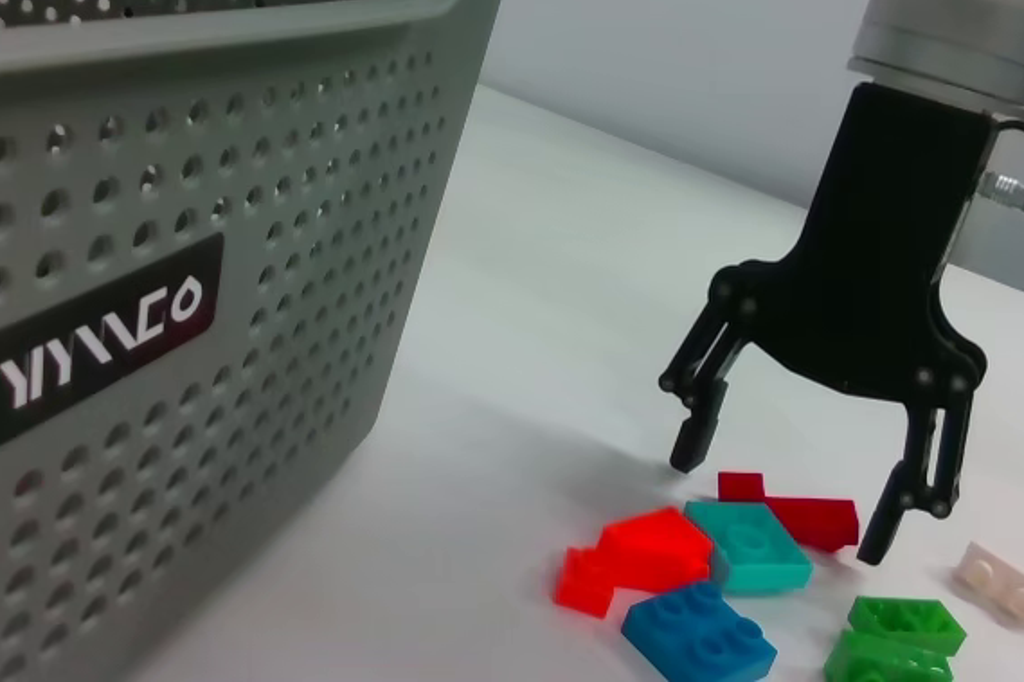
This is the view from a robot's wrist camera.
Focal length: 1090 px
1. An arm moving in from the image's right side grabs the first object it reaches horizontally. Which is it, the teal block at column 756, row 556 or the red block at column 583, row 591? Answer in JSON.
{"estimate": "the teal block"}
2. If this photo were rotated a full 360 degrees, would the red block at column 583, row 591 end up to the left or right of the teal block at column 756, row 556? Answer in JSON.
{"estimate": "left"}
